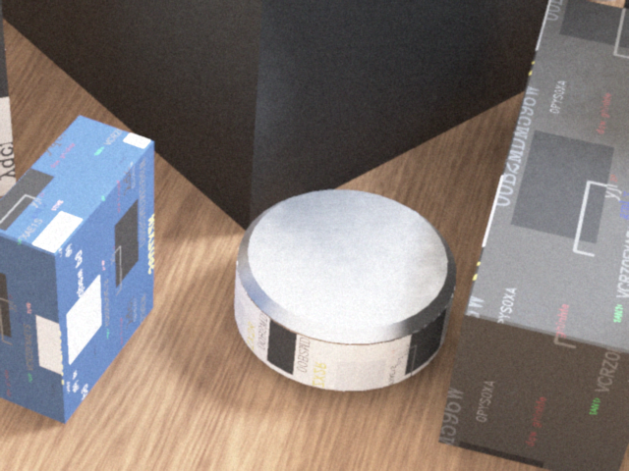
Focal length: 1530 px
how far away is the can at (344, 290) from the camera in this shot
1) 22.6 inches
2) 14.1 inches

1)

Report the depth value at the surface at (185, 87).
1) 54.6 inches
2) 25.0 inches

2)

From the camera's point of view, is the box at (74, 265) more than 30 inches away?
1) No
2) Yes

1)

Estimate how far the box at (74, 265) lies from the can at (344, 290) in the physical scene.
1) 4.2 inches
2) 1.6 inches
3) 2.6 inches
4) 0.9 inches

1)

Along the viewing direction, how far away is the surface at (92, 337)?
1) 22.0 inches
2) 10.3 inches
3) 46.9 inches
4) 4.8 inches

1)

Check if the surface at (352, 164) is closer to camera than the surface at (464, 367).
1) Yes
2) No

2)

